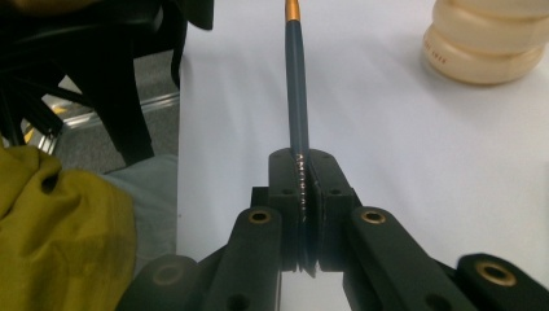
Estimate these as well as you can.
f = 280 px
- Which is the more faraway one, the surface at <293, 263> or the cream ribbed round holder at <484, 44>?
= cream ribbed round holder at <484, 44>
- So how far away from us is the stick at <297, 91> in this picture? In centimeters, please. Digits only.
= 11.3
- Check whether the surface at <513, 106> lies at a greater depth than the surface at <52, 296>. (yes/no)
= Yes.
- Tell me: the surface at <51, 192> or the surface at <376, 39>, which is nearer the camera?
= surface at <51, 192>
